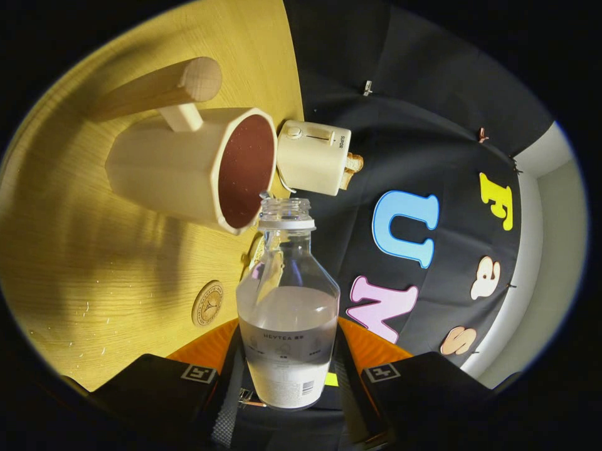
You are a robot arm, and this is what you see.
> Does pixel (311, 343) lie beyond 0.038 m of the camera?
Yes.
> is the camera less than 0.04 m away from the cup at pixel (187, 169)
No.
> Work out how far the bottle is from the camera's viewpoint. Answer in a sentence.
It's 0.094 m away.
> Pick the nearer of pixel (229, 352) and pixel (142, 339). Answer in a sentence.
I'd say pixel (229, 352).
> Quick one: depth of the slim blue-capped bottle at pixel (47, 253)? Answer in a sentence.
This image doesn't seem to have a slim blue-capped bottle in it.
